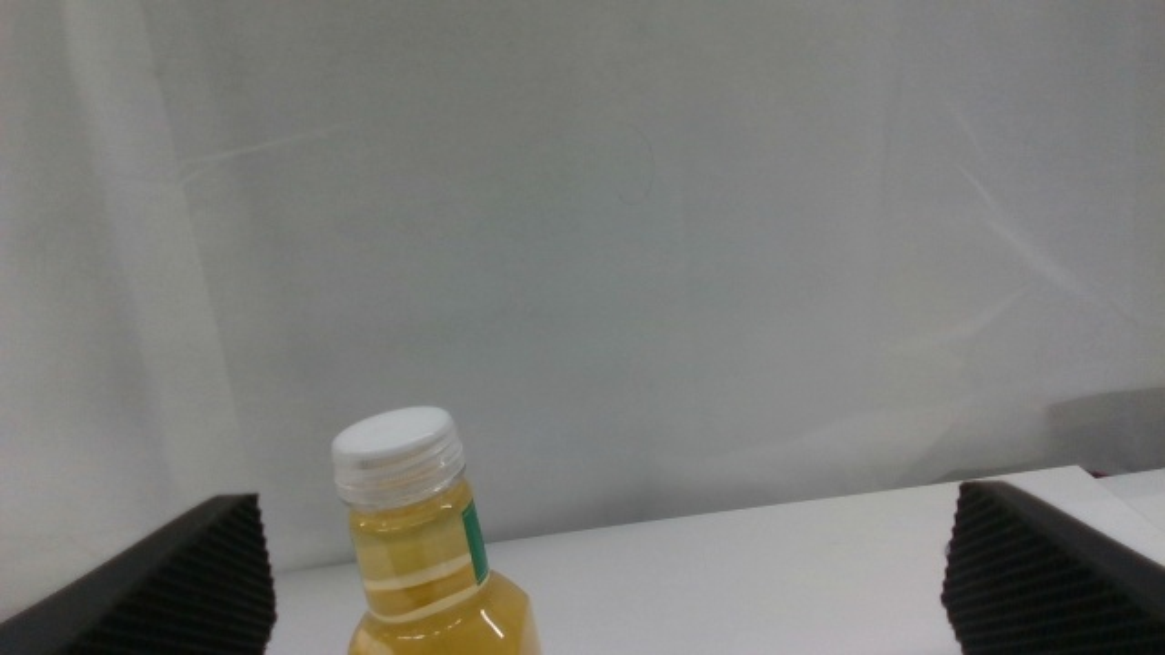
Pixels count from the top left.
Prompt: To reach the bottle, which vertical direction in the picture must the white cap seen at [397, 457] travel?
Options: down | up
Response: down

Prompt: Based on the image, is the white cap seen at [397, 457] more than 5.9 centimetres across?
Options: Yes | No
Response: No

